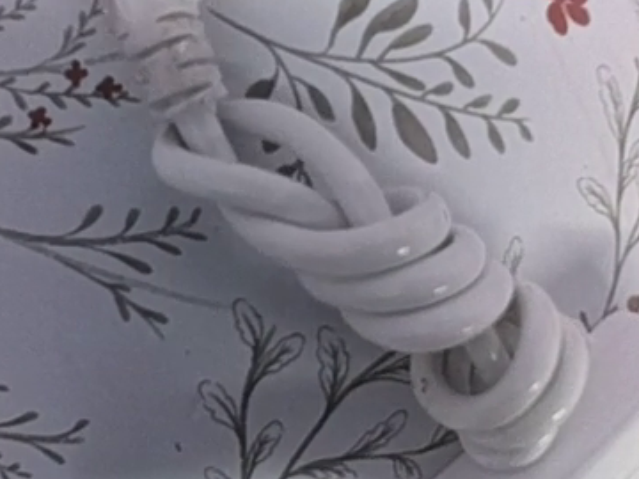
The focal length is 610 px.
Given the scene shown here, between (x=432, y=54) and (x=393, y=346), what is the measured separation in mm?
59

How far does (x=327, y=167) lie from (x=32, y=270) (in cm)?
5.5

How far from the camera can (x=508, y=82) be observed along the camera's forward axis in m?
0.120

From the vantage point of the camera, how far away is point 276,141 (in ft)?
0.322

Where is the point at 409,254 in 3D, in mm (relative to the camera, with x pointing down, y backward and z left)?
(2, -85, -13)

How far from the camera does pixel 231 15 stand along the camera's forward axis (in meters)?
0.104

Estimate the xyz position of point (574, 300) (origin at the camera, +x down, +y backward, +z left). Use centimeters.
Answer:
(1.4, -12.9, -5.8)

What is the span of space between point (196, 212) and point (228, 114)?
0.060 feet

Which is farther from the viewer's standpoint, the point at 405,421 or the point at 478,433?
the point at 405,421

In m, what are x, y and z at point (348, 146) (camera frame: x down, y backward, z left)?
(-0.017, -0.112, -0.006)

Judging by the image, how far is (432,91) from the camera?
0.116 meters

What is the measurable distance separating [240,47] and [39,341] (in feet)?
0.212

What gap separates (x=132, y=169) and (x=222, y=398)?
0.045 metres

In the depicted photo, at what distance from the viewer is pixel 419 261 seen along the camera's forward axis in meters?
0.087

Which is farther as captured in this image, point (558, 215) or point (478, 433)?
point (558, 215)

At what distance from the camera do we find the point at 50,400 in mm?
101

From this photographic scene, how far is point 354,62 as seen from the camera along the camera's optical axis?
111 millimetres

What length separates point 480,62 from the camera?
0.118 m

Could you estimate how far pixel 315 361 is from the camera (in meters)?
0.114

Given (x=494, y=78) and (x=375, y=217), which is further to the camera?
(x=494, y=78)

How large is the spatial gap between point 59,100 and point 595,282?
11.9 cm
